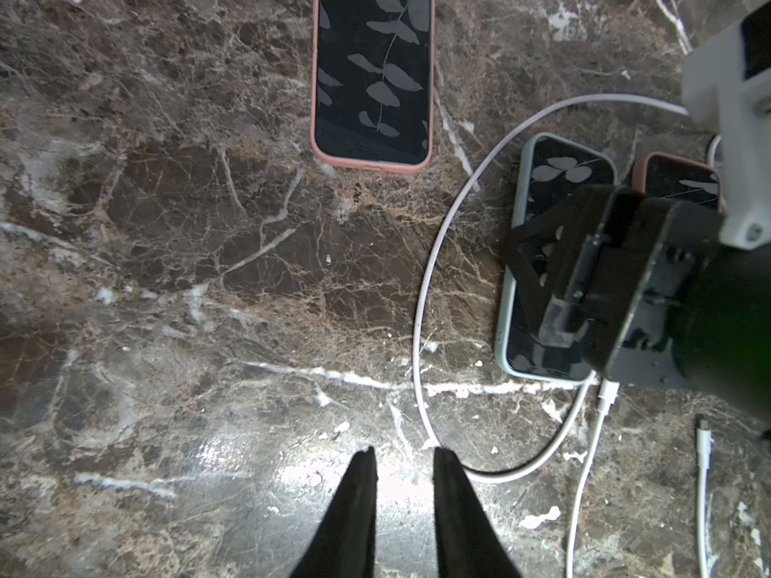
Which direction, left or right, aligns the end effector with the pink-cased phone @ (352,163)?
1) right
2) left
2
Which direction, left or right, aligns the end effector with the mint-cased phone @ (561,165)?
1) right
2) left
1
how far forward along the tool axis is the pink-cased phone @ (352,163) relative to the finger tips
1) 9 cm
2) 15 cm
2
Would the gripper still be short of the mint-cased phone @ (561,165) after advancing 38 cm in the direction it points?
1) Yes
2) No
2
